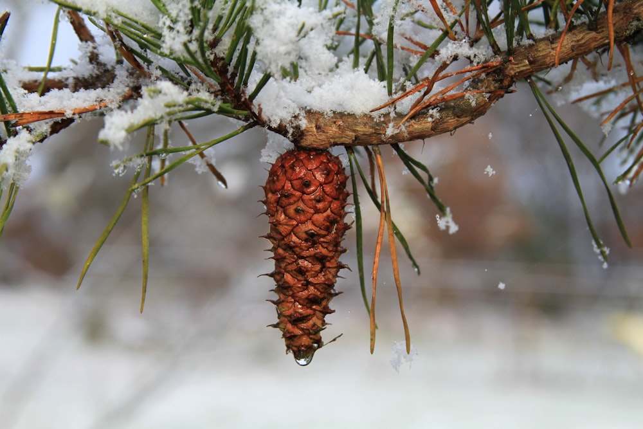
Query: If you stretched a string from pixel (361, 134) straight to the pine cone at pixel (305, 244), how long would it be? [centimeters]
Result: As the crow flies, pixel (361, 134) to the pine cone at pixel (305, 244) is 3.1 cm.
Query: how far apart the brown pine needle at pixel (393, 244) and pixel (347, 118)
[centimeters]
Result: As the crow flies, the brown pine needle at pixel (393, 244) to pixel (347, 118) is 3.6 cm.
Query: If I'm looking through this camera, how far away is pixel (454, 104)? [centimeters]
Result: The distance between the lens and pixel (454, 104) is 14.7 cm.
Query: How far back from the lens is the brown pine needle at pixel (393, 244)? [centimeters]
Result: In camera coordinates, the brown pine needle at pixel (393, 244) has a depth of 15.8 cm.
